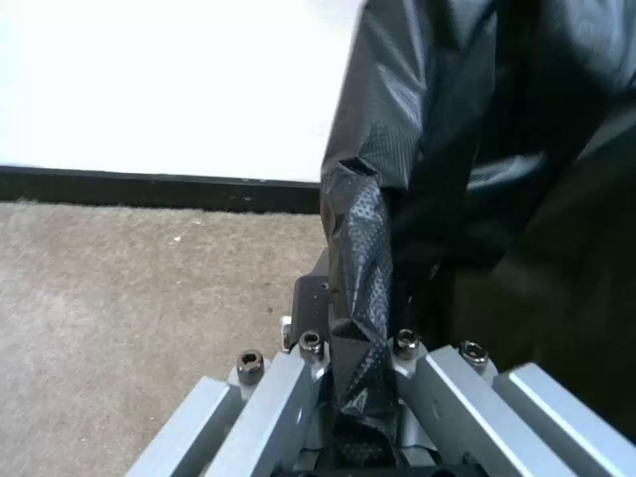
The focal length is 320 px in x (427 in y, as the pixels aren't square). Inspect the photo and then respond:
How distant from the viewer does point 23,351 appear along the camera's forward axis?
405mm

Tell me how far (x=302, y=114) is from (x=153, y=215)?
0.919ft

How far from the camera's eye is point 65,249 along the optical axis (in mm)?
481

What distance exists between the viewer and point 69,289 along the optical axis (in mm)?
453

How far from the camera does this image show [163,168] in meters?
0.51

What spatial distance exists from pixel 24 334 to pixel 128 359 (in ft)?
0.44

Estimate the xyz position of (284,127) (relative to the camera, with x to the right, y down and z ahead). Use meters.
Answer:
(-0.050, -0.130, 0.490)

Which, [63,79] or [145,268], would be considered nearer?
[63,79]

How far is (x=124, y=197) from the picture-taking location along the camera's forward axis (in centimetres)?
52.0

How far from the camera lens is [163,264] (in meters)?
0.50

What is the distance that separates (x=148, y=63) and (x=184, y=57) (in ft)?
0.15

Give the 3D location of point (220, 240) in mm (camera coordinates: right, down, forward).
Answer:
(-160, -1, 534)

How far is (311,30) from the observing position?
409mm

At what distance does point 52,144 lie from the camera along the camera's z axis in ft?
1.49

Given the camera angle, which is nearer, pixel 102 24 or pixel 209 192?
pixel 102 24

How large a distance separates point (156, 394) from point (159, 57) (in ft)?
1.05

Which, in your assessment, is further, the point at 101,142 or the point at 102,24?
the point at 101,142

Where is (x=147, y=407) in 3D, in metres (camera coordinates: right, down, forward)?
(-0.212, 0.155, 0.400)

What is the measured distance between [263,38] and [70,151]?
0.31 meters

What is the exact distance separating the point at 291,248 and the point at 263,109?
0.582ft

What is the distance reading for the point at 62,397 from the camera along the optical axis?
389 mm
